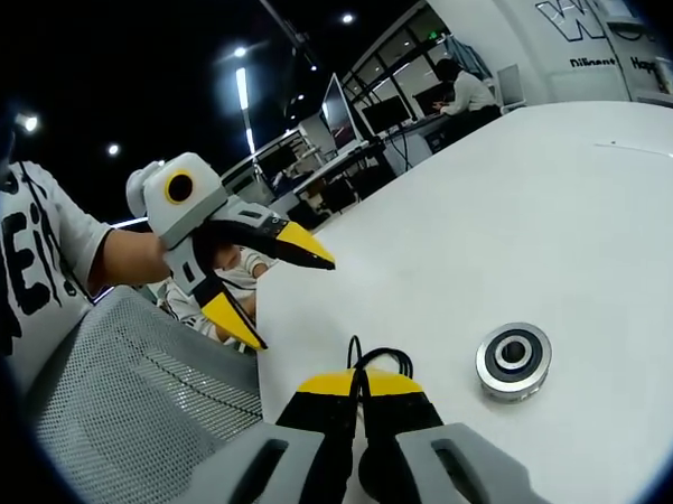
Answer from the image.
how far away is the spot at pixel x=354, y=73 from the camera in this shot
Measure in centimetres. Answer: 370.7 cm, roughly.
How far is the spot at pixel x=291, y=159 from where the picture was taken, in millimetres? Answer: The depth is 3376 mm.
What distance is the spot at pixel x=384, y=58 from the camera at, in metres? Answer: Around 3.049 m.
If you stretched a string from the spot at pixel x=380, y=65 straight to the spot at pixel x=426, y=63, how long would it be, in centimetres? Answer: About 101.7 cm.
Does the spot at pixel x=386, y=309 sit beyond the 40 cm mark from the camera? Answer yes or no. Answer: No
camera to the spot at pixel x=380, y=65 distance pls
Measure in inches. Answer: The camera is 127.3 in from the spot at pixel x=380, y=65.
